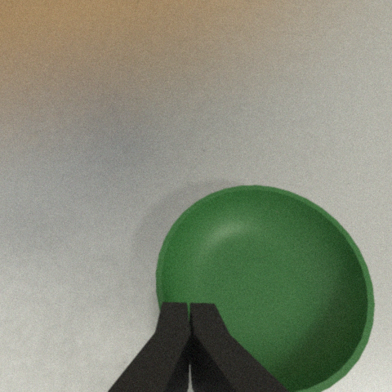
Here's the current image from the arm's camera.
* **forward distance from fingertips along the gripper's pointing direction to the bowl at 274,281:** 6.1 cm
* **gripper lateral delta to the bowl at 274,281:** Right by 5.1 cm
